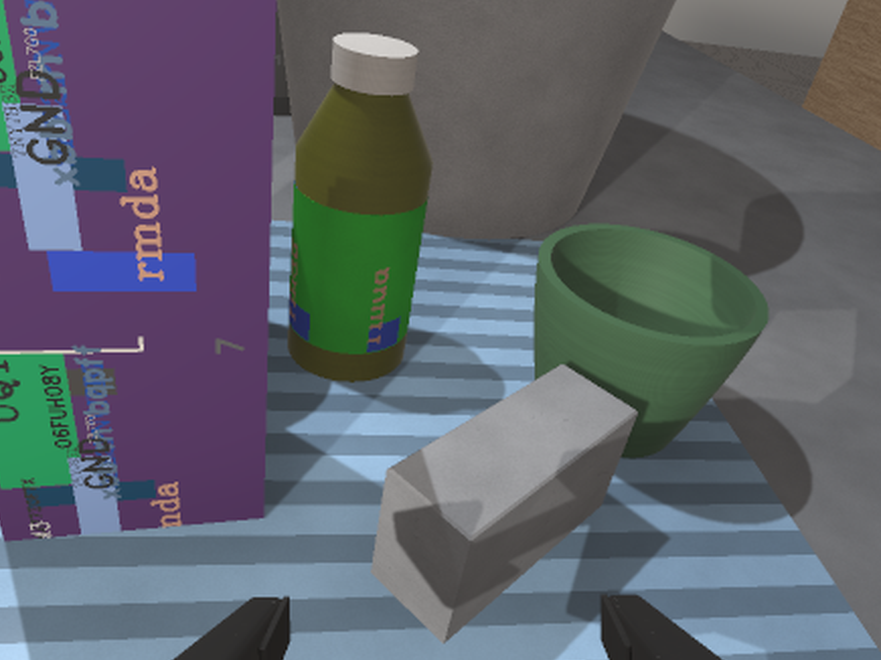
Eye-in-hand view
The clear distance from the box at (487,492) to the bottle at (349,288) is 73 millimetres.
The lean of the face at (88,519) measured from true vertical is 0°.
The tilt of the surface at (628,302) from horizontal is 78°.
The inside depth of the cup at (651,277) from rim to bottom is 63 millimetres.
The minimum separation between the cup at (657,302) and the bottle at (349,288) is 47 millimetres.
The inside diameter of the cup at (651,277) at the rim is 81 millimetres.
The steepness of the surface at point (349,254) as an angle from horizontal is 90°.
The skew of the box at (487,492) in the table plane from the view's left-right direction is 46°.
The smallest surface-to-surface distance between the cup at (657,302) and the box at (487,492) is 9 millimetres.
